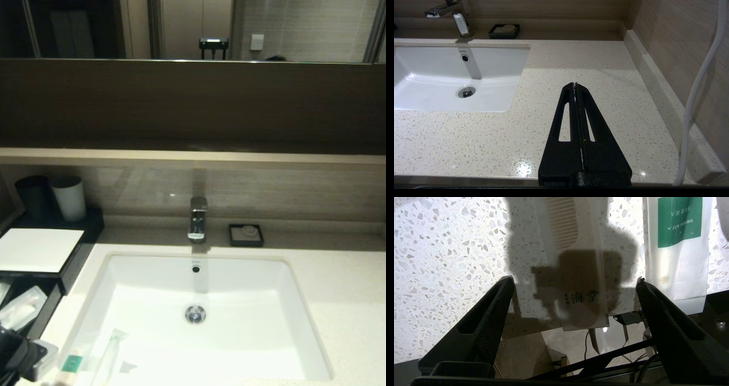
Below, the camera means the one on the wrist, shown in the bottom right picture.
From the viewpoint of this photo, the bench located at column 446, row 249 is 12.1 cm away.
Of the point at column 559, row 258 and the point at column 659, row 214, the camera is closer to the point at column 659, row 214.
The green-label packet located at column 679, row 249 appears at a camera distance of 10.7 cm.
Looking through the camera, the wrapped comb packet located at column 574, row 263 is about 12.2 cm away.
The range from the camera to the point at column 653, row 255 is 11.0 cm.
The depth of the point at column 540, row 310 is 13.9 cm.
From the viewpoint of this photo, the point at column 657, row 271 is 11.6 cm away.
